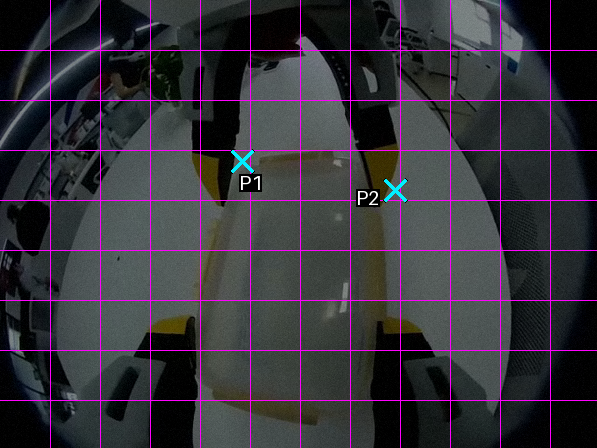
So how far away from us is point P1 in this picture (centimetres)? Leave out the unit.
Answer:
29.2
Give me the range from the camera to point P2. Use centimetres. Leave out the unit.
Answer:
20.0
